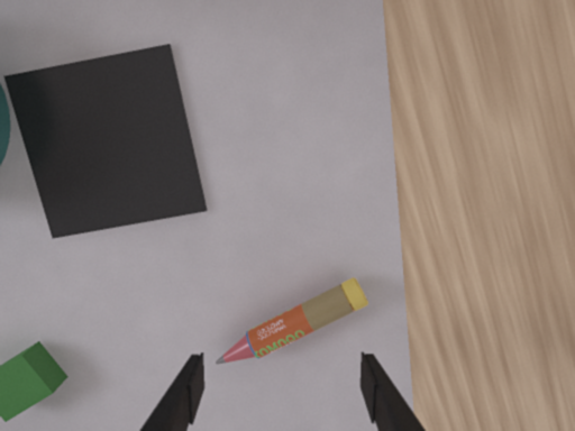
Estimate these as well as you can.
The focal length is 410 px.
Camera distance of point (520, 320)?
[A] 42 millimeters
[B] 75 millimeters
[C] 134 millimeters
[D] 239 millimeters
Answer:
[D] 239 millimeters
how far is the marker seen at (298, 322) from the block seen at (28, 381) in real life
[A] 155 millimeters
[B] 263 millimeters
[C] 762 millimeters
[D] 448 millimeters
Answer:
[A] 155 millimeters
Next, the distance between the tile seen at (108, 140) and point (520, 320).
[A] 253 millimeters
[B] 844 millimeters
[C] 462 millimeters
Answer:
[A] 253 millimeters
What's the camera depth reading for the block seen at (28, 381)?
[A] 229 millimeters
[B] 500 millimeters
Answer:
[A] 229 millimeters
